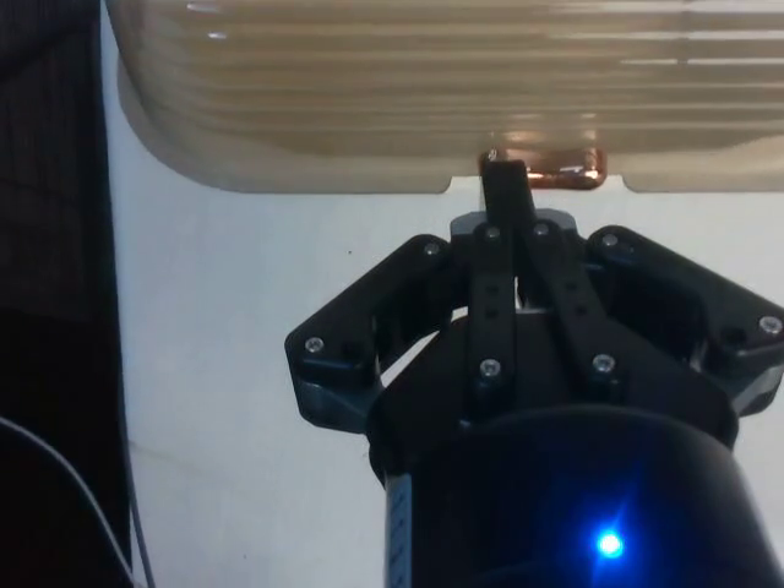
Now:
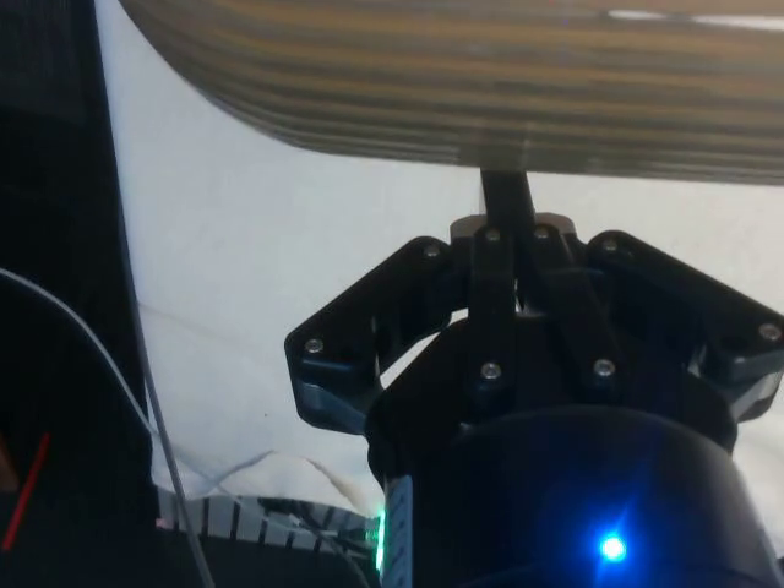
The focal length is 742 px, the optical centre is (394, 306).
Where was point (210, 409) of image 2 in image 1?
[193, 557]
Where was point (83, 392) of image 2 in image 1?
[69, 577]
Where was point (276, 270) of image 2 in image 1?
[254, 396]
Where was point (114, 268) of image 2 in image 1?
[106, 460]
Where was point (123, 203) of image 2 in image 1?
[122, 341]
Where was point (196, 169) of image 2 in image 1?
[186, 304]
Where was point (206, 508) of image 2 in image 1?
out of view
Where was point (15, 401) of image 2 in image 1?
[1, 586]
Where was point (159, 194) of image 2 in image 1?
[154, 329]
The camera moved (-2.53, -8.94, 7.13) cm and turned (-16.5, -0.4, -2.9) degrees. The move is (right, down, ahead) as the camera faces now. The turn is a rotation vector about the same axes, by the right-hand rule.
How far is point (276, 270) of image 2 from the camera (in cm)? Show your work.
Same point in image 1: (254, 396)
Lens distortion: small
Corrected for the turn = (254, 396) rotated by (16.5, 0.4, 2.9) degrees = (259, 174)
Parallax in y = 174 - 270 = -96 px
Pixels from centre = 174 - 306 = -132 px
Depth = (focal length * move down - pixels from centre * move ahead) / parallax = (742 * (-8.94) - (-132) * 7.13) / (-96) = (-6633.48 - (-941.16)) / (-96) = -5692.32 / (-96) = 59.3 cm
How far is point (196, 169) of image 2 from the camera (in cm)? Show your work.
Same point in image 1: (186, 304)
Lens distortion: small
Corrected for the turn = (186, 304) rotated by (16.5, 0.4, 2.9) degrees = (188, 73)
Parallax in y = 73 - 169 = -96 px
Pixels from centre = 73 - 306 = -233 px
Depth = (focal length * move down - pixels from centre * move ahead) / parallax = (742 * (-8.94) - (-233) * 7.13) / (-96) = (-6633.48 - (-1661.29)) / (-96) = -4972.19 / (-96) = 51.8 cm
